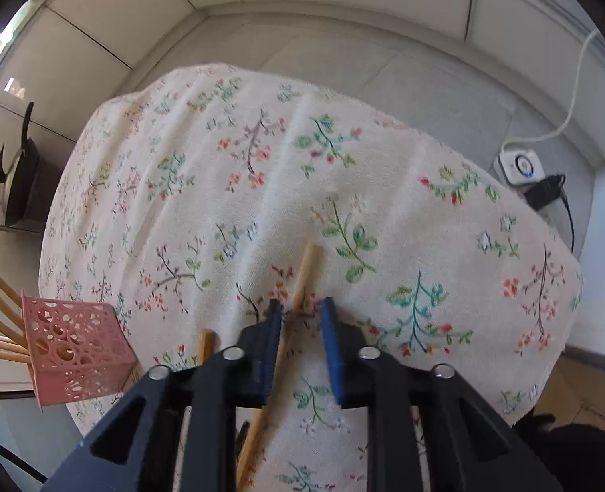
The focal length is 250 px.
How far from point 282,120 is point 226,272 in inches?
4.08

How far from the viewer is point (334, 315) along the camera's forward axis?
0.10 m

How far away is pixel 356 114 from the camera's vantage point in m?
0.13

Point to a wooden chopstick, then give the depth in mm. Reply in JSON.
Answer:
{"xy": [306, 270], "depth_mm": 129}

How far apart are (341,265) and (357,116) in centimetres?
9.1

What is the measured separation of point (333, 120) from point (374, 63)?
18.45 inches

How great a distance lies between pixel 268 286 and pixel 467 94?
1.793 feet

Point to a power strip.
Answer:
(522,166)

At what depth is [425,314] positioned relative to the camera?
0.11 metres

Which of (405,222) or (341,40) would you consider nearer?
(405,222)

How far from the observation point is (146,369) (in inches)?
6.15

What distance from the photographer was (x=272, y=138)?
0.15 m

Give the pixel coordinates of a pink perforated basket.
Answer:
[74,361]

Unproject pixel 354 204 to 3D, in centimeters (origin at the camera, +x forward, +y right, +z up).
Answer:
(12.6, 2.7, 2.1)

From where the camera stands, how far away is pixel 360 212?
0.12 meters

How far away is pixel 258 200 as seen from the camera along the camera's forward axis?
5.64 inches

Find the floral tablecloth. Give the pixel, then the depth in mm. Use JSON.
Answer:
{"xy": [265, 162], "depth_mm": 147}

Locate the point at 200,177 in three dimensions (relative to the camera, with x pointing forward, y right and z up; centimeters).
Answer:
(16.1, -7.3, 4.9)

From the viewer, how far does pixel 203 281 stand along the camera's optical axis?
147 millimetres

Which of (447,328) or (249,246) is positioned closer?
(447,328)

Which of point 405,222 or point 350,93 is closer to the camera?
point 405,222
